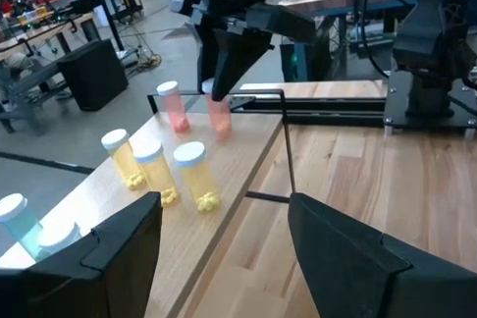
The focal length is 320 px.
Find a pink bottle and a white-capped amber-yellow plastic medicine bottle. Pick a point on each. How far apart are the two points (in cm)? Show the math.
Pink bottle: pixel (168, 91), depth ≈ 38.7 cm
White-capped amber-yellow plastic medicine bottle: pixel (148, 151), depth ≈ 27.4 cm
Offset in the image plane ≈ 7.3 cm
Depth offset = 38.7 - 27.4 = 11.3 cm
Total distance = sqrt(offset in the image plane^2 + depth offset^2) = sqrt(7.3^2 + 11.3^2) = 13.5 cm
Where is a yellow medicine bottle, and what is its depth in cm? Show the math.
Position in the image: (190, 153)
Edge pixels: (186, 181), (211, 172)
Span in the image = sqrt((211 - 186)^2 + (181 - 172)^2) = 27 px
Real span ≈ 2.2 cm
Distance = focal length * real span / span in the image = 320 * 2.2 / 27 = 26.1 cm
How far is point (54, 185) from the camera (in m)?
2.275
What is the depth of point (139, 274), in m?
0.079
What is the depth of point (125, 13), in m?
4.952
